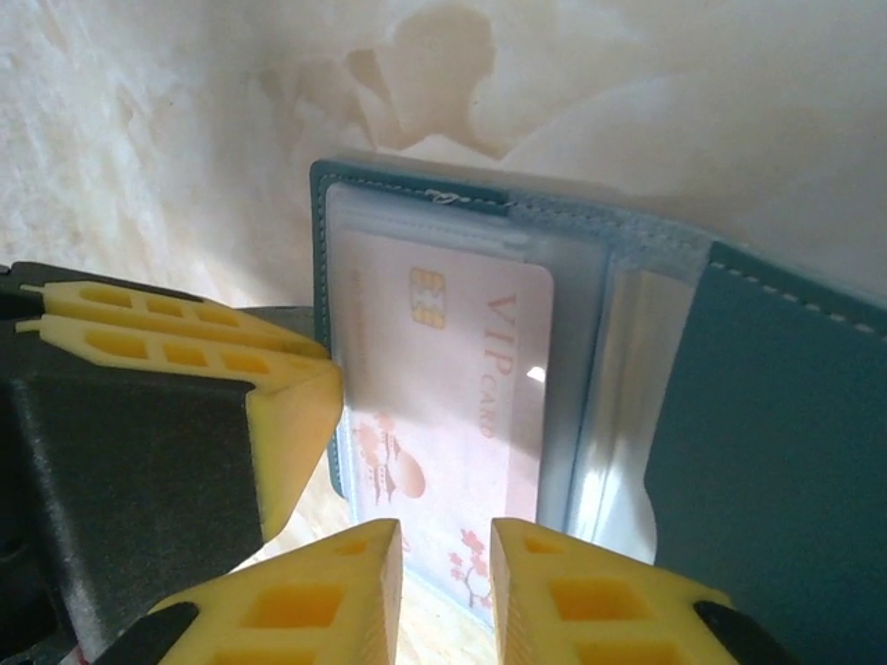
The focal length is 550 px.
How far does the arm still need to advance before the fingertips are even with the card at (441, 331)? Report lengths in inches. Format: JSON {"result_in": 1.4}
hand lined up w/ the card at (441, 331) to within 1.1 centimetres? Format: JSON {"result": false}
